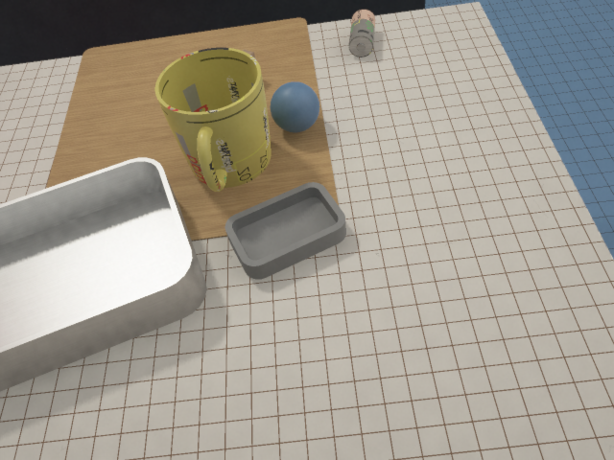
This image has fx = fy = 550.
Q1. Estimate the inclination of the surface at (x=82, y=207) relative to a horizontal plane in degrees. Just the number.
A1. 90

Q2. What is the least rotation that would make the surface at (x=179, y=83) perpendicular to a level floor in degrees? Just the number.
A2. 2

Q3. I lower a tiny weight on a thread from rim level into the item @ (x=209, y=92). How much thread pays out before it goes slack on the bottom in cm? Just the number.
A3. 8.2

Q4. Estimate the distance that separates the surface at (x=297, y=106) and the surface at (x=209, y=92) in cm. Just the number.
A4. 8.1

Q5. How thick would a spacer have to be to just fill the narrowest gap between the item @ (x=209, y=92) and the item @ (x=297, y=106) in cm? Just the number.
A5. 0.9

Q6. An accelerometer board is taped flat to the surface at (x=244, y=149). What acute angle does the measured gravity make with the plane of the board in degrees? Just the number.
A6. 4

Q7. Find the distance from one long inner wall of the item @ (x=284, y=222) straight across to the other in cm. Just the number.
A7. 4.5

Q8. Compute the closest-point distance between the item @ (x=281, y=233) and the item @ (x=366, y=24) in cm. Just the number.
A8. 19.9

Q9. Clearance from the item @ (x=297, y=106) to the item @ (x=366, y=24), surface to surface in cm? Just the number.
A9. 9.6

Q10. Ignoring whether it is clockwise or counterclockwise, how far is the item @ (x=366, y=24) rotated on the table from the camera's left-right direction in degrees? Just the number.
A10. 83

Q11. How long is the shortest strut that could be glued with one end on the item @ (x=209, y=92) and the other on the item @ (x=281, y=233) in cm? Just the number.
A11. 2.4

